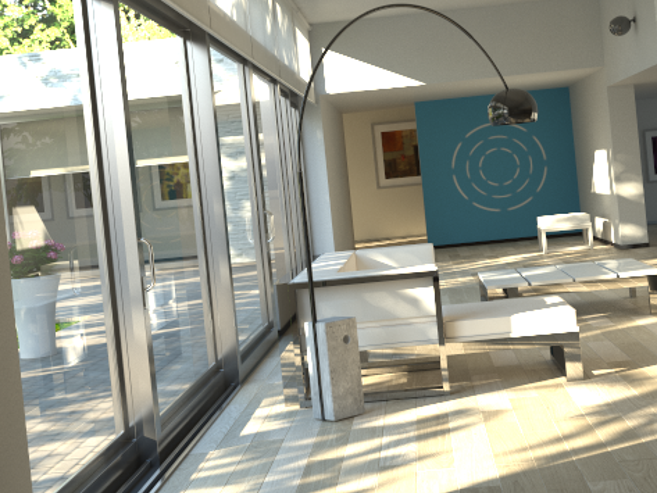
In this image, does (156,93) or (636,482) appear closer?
(636,482)

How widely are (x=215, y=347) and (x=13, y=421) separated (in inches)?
155

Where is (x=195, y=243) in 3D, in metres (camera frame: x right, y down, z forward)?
(-0.75, -0.02, 6.95)

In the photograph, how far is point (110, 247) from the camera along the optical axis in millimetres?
5367

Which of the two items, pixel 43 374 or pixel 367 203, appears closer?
pixel 43 374

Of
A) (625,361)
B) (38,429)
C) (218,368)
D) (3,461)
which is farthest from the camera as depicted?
(218,368)

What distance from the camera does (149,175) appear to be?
19.4 feet

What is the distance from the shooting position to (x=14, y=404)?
3361mm

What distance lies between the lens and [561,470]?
456cm

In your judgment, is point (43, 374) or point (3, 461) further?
point (43, 374)

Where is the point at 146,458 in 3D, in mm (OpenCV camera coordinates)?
(-788, 920, 5409)

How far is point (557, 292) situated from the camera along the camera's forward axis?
28.3 ft

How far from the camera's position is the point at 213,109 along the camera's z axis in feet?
23.6

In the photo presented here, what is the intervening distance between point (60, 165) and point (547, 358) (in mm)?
3430

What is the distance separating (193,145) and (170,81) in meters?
0.60

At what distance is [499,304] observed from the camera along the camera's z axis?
6833 millimetres

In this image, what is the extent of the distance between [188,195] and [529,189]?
11831 millimetres

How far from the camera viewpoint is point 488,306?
6.82 metres

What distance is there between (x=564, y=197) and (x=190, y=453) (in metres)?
13.3

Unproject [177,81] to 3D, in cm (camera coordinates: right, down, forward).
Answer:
(-84, -92, 684)

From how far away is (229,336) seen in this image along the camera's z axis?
726 centimetres

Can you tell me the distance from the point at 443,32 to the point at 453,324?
348 inches

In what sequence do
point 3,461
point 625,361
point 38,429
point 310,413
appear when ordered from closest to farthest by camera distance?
point 3,461 → point 38,429 → point 310,413 → point 625,361
